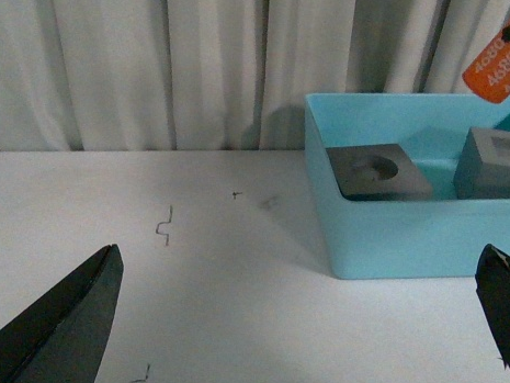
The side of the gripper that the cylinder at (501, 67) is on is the right.
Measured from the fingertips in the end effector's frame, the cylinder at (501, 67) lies 18.3 cm right, 3.7 cm down and 24.5 cm forward.
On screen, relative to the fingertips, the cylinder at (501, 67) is higher.
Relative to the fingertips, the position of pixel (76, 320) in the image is lower.
